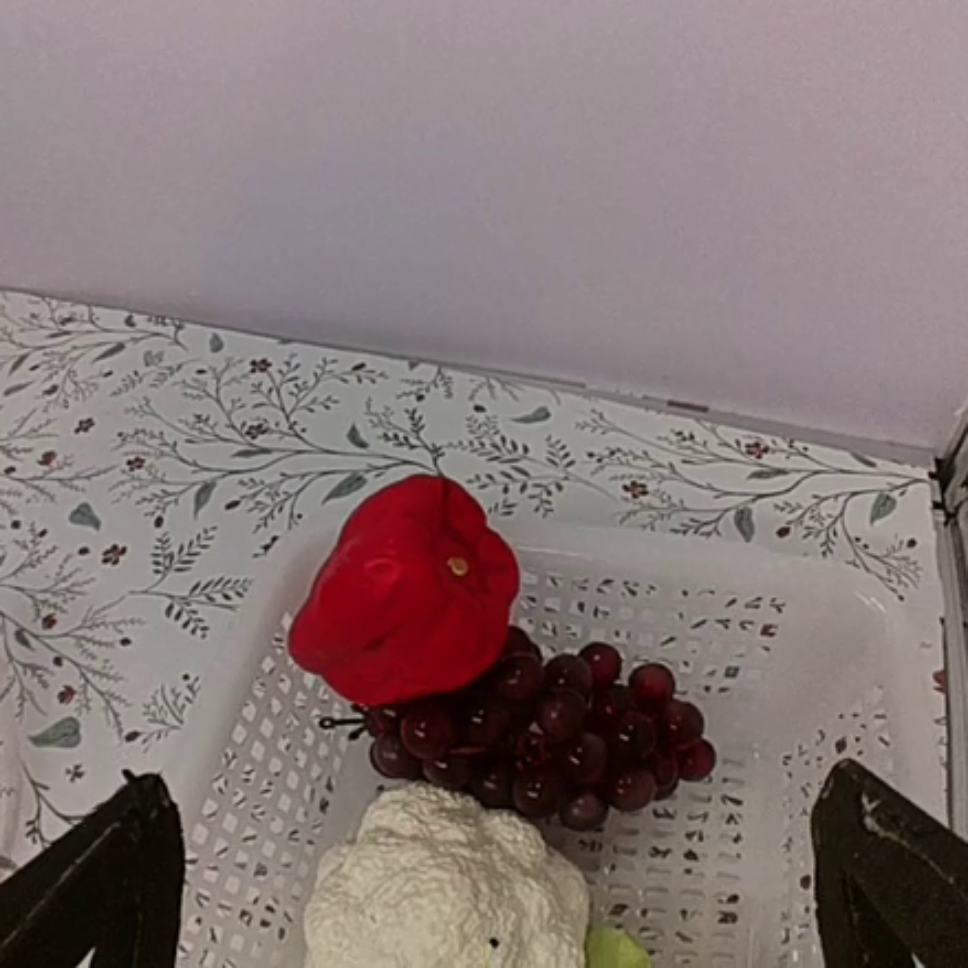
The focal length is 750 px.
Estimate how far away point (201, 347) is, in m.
0.584
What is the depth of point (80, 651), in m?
0.376
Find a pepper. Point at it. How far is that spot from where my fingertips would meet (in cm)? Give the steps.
Where the fingertips would meet: at (496, 818), depth ≈ 9.3 cm
Pepper: at (402, 620), depth ≈ 23.9 cm
Forward = object depth − fingertip depth = 23.9 − 9.3 = 14.6 cm
Right of the fingertips ≈ -2.9 cm
Down from the fingertips ≈ 0.8 cm
Total distance = √(forward² + right² + down²) = √(14.6² + (-2.9)² + 0.8²) = 14.9 cm
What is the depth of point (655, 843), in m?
0.293
